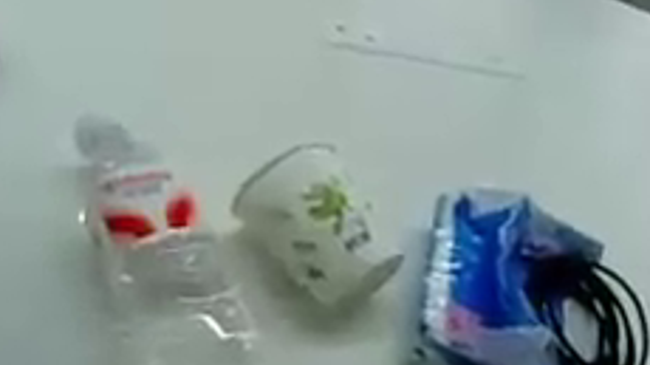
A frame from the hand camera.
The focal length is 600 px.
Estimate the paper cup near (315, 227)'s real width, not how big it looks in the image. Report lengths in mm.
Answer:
58mm
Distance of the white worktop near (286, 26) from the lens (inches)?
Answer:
24.4in
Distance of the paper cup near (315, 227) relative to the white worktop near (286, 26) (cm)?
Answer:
35.0cm
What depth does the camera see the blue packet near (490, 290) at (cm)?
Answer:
33.9cm
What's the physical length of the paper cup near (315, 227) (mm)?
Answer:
89mm
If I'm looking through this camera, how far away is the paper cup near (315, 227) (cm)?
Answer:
31.0cm
